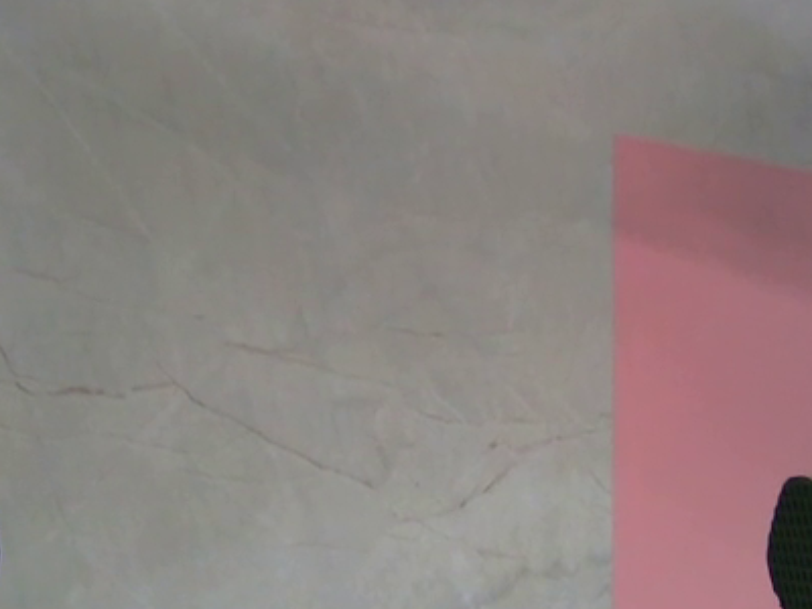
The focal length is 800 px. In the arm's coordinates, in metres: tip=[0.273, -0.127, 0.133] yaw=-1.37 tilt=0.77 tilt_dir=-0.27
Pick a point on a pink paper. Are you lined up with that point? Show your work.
Pink paper: at (756, 273)
Spot straight below the gripper: (186, 454)
Offset right in the image ≈ 0.193 m
Offset up in the image ≈ 0.055 m
Image right, in the arm's axes = (cos(yaw), sin(yaw)) = (cos(-1.37), sin(-1.37)) = (0.199, -0.980)
Image up, in the arm's axes = (-sin(yaw), cos(yaw)) = (0.980, 0.199)
Move = offset right × image right + offset up × image up = 0.193 × (0.199, -0.980) + 0.055 × (0.980, 0.199) = (0.092, -0.178) m
New position = tip + move = (0.273, -0.127) + (0.092, -0.178) = (0.365, -0.305) m
Length of the move = √(0.092² + (-0.178)²) = 0.200 m
Lined up (within 0.02 m)? 0.200 ≥ 0.02, so no
